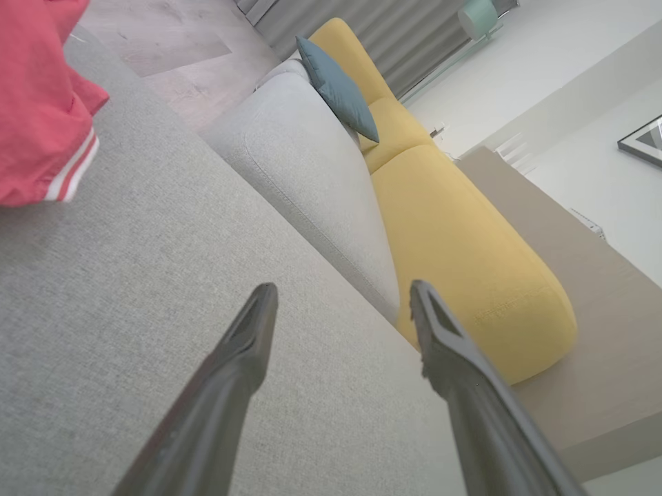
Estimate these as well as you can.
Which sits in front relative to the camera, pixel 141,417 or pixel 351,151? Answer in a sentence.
Of pixel 351,151 and pixel 141,417, the one nearer the lens is pixel 141,417.
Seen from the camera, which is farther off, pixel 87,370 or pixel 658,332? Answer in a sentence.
When pixel 87,370 and pixel 658,332 are compared by camera distance, the farther is pixel 658,332.
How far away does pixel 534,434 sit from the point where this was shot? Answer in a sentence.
Seen from the camera, pixel 534,434 lies at a depth of 5.6 cm.
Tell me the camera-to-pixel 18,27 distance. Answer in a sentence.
The estimated depth of pixel 18,27 from the camera is 15.3 cm.
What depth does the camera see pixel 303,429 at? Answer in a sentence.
The camera is separated from pixel 303,429 by 25.2 cm.
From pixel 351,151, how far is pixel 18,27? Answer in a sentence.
Between pixel 351,151 and pixel 18,27, the distance is 125.7 cm.
